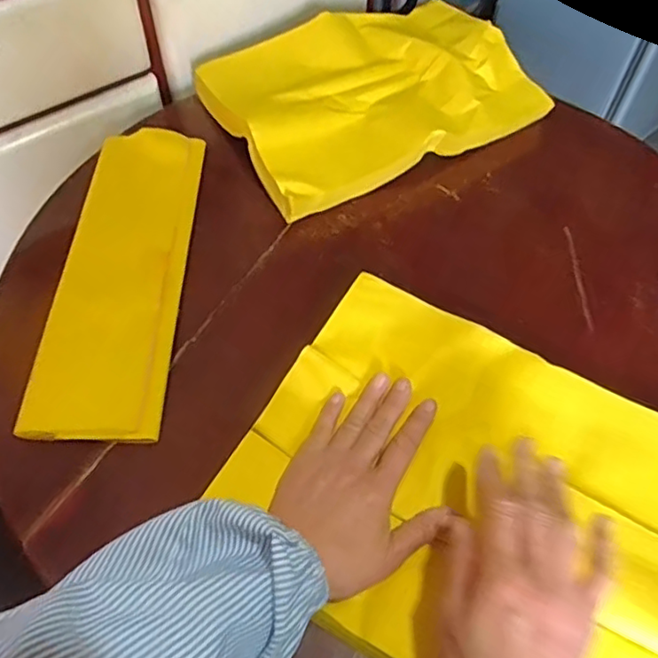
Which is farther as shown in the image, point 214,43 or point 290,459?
point 214,43

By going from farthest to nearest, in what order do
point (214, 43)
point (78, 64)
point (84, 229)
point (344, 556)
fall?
1. point (214, 43)
2. point (78, 64)
3. point (84, 229)
4. point (344, 556)

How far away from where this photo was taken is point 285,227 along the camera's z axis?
63.1 centimetres

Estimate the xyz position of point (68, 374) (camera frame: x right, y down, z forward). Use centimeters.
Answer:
(-21.9, 3.8, 51.3)

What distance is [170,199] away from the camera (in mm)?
622

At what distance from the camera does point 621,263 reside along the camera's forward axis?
2.016 ft

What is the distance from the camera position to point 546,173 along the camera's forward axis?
0.69 metres

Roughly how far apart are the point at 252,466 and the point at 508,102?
1.688 feet

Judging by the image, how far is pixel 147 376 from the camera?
514mm

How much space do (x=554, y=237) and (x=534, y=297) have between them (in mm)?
84

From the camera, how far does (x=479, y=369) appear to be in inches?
20.27

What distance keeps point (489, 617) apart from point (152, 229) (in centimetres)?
44.9

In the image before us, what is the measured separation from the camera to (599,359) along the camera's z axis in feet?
1.83

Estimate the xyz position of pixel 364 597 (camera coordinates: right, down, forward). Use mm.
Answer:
(25, 185, 420)

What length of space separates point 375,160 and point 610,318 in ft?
0.94

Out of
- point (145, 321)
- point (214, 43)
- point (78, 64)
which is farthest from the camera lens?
point (214, 43)

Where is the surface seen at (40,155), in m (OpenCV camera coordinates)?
(-0.342, -0.206, 0.722)

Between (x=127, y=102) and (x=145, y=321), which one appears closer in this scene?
(x=145, y=321)

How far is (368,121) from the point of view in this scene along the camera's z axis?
2.213 ft

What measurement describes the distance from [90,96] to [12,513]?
1.645 feet

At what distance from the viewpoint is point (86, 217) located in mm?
612

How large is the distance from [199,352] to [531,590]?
0.33m

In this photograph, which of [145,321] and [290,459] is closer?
[290,459]
